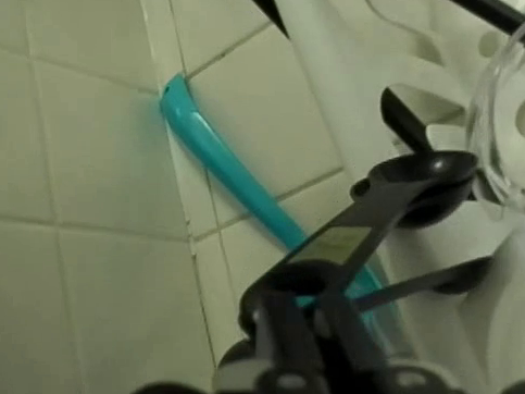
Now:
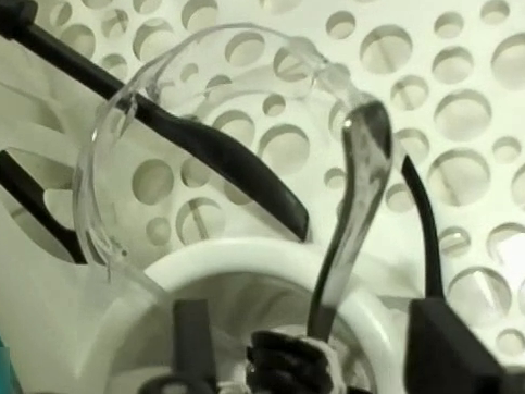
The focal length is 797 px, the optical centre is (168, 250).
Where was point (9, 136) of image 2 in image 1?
[391, 71]
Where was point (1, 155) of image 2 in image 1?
[386, 90]
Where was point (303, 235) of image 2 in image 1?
out of view
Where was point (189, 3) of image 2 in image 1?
out of view
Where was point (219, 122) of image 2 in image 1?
out of view
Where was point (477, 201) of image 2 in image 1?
out of view
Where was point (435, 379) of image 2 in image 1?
on the gripper
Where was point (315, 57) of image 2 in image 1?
out of view
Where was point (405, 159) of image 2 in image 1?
out of view
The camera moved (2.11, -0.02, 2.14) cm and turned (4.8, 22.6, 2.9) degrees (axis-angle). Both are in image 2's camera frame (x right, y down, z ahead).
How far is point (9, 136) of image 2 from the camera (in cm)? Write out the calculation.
Match in image 1: (391, 71)
Lens distortion: small
Corrected for the turn = (391, 71) rotated by (-4.8, -22.6, -2.9) degrees = (62, 142)
Shift in x = 62 - 9 = 53 px
Pixels from centre = 62 - 168 = -106 px
Depth = (focal length × move right - pixels from centre × move ahead) / shift = (797 × 2.11 - (-106) × 2.14) / 53 = (1681.67 - (-226.84)) / 53 = 1908.51 / 53 = 36.0 cm
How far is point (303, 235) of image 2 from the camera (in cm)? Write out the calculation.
Match in image 1: out of view, so can't triangulate
Depth by eye ≈ 33.6 cm
